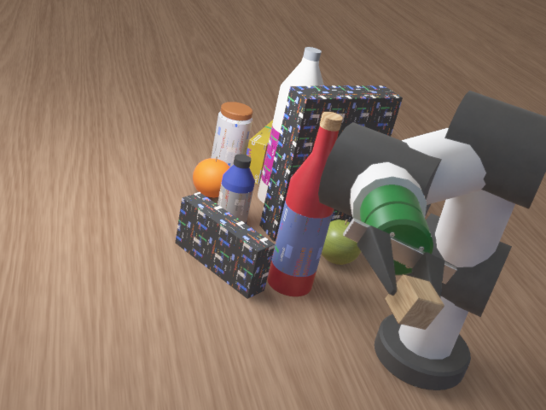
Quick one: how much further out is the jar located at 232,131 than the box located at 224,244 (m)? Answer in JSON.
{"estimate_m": 0.3}

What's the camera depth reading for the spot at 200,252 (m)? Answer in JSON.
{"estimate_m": 1.1}

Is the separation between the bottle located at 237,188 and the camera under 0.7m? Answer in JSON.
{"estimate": false}

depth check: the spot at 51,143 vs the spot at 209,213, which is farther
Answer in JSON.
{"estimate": "spot at 51,143"}

